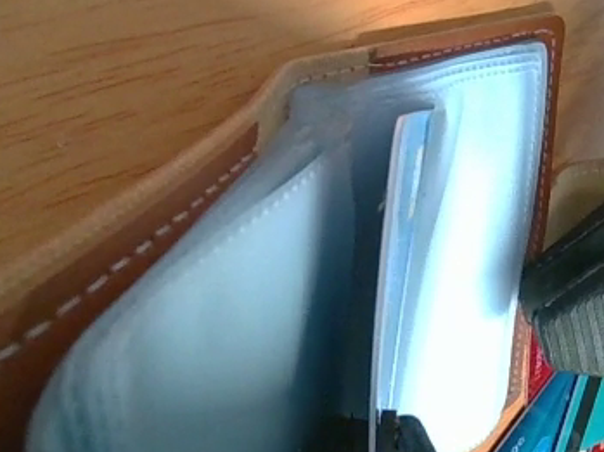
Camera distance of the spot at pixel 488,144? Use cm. 13.2 cm
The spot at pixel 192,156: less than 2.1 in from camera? no
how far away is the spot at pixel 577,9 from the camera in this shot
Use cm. 14.8 cm
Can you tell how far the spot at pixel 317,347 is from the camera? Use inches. 4.1 in
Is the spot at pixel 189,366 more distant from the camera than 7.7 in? no
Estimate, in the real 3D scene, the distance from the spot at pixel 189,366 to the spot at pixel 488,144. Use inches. 3.0 in
